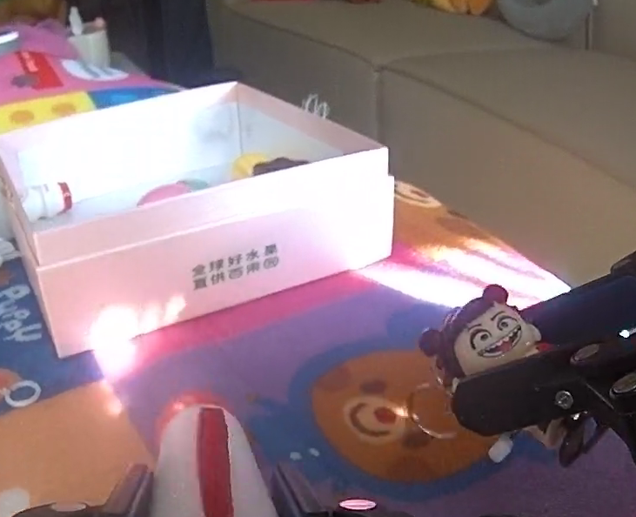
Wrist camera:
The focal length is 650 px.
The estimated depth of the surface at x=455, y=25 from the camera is 159.7 cm.
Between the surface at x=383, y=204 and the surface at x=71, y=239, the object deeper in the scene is the surface at x=383, y=204.
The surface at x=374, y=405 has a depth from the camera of 27.5 cm.
